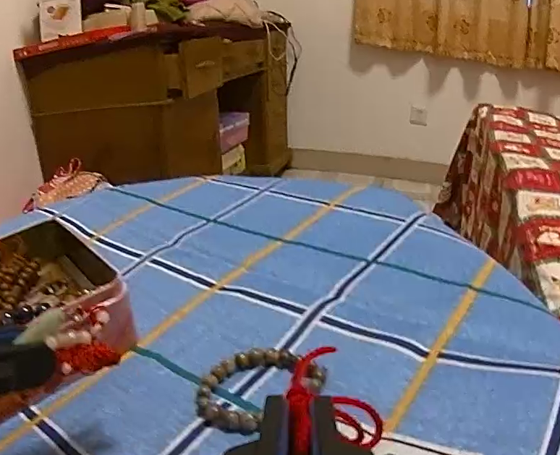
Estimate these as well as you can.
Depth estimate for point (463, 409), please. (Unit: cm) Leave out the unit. 18.8
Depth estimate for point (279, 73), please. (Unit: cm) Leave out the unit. 204.3
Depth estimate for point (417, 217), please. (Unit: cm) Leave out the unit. 38.9
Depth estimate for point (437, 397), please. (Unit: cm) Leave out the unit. 20.0
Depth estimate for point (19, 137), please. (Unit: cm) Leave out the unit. 131.6
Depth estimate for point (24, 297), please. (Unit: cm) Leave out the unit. 30.6
